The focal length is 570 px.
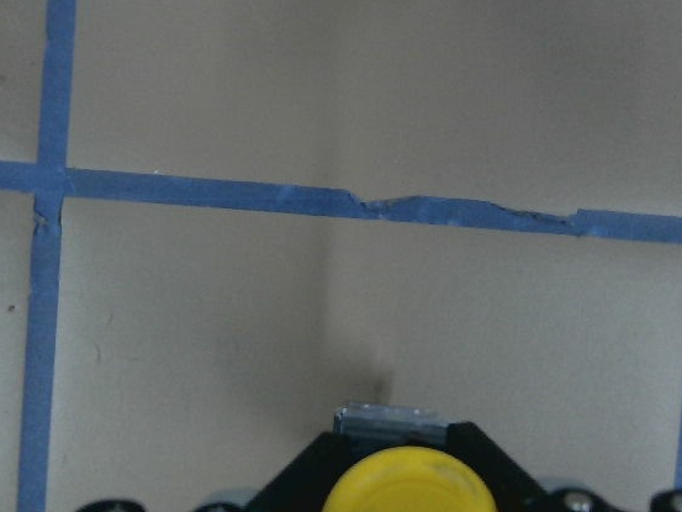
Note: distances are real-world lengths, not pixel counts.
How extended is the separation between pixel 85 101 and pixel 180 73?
3.4cm

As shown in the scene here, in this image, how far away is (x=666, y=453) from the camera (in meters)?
0.213

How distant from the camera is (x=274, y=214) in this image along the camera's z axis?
20.4 centimetres

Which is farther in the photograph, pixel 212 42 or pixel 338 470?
pixel 212 42

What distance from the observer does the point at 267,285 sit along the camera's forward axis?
0.675ft

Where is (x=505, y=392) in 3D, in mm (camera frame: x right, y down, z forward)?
(60, 50, 210)

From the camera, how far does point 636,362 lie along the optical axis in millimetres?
210

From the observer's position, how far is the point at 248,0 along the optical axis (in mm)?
199

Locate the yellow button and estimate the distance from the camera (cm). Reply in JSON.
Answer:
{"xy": [411, 495], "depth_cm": 12.1}

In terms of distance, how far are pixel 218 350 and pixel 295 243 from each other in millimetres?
47

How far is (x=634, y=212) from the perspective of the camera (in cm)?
20.7

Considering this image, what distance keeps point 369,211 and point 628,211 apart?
0.311 feet

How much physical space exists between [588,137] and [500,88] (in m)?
0.037

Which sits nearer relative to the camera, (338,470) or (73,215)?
(338,470)

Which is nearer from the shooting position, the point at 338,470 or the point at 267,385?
the point at 338,470

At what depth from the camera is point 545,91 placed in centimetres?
20.4

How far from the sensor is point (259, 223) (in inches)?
8.04

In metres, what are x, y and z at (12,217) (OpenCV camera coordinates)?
(-0.115, -0.013, 0.202)
